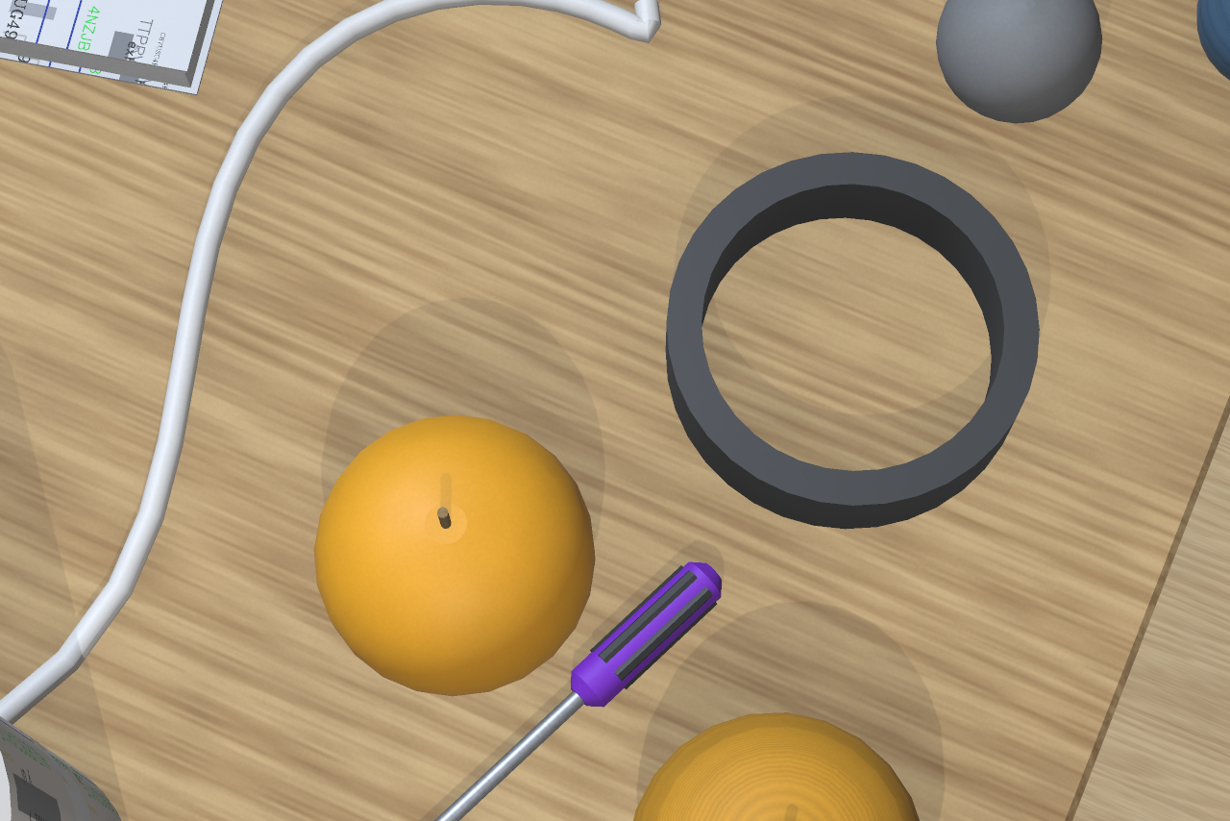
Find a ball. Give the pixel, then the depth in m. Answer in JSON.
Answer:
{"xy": [1019, 55], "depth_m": 0.630}

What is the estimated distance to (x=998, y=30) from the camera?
2.068 ft

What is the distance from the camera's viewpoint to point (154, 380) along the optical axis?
64.8cm

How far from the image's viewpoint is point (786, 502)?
24.48 inches

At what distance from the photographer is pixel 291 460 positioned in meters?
0.642

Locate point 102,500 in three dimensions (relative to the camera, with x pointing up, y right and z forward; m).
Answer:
(-0.023, -0.132, 0.639)

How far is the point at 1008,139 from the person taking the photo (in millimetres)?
665

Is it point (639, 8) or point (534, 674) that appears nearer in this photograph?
point (534, 674)

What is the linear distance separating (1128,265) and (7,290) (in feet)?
0.969

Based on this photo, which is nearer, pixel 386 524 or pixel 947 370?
pixel 386 524

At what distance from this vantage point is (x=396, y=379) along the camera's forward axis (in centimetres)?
64.8

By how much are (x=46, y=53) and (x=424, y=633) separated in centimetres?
20.6

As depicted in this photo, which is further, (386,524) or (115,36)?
(115,36)

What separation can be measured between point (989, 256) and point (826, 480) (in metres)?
0.072

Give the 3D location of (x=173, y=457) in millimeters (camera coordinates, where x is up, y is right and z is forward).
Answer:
(-12, -113, 636)

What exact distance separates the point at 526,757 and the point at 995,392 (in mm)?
147

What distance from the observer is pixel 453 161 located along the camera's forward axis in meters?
0.665

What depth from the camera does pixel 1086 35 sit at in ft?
2.083
